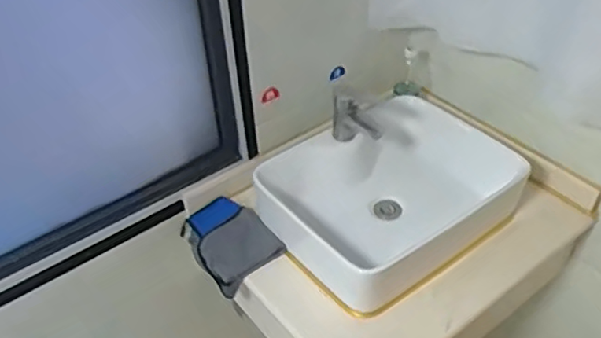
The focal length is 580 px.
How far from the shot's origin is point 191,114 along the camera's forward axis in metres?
1.458

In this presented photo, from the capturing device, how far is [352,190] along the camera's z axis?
1.381 metres

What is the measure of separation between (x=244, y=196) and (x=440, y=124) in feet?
1.702

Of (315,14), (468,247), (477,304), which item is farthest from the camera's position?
(315,14)

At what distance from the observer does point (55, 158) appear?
4.486ft

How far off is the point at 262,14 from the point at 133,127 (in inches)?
16.69

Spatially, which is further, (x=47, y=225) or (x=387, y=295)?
(x=47, y=225)

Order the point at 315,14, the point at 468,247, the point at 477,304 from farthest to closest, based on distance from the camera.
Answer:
the point at 315,14 → the point at 468,247 → the point at 477,304

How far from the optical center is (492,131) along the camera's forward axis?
1404 mm

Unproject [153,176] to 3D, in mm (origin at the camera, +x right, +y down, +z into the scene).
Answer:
(-352, 18, 1386)

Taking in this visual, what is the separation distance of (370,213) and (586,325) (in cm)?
77.4

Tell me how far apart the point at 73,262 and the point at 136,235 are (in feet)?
0.476

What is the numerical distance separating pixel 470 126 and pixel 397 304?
1.661ft

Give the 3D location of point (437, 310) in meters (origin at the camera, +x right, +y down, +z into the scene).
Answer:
(0.267, 0.274, 1.122)

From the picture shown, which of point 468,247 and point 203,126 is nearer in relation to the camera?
point 468,247

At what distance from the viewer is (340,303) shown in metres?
1.158

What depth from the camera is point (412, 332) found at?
3.593 ft

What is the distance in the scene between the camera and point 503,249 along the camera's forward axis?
1.267 m

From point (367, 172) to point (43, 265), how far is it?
2.494 ft

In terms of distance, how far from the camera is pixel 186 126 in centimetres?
144.4

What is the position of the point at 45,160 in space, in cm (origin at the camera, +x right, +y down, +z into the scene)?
(-60.4, -2.0, 136.8)

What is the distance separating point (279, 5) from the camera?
1334 mm
